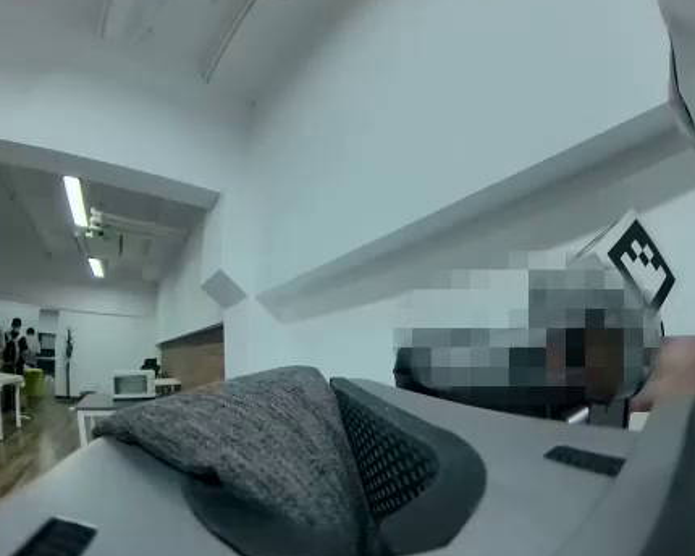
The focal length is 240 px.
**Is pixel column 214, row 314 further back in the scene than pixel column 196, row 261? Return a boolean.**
false

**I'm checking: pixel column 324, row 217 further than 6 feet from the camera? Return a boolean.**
false

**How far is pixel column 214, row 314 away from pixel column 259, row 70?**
7 feet

